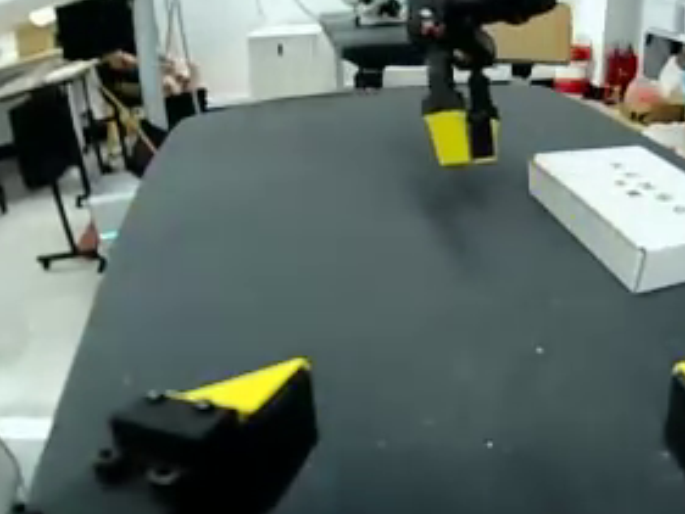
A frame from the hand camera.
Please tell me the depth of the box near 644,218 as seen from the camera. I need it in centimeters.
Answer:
approximately 35.9 centimeters
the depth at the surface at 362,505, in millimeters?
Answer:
approximately 240 millimeters
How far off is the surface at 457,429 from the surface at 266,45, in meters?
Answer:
approximately 2.962 meters
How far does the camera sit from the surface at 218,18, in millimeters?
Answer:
approximately 3073 millimeters
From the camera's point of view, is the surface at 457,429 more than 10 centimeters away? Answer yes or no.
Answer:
yes
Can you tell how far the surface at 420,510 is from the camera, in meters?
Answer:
approximately 0.233 meters
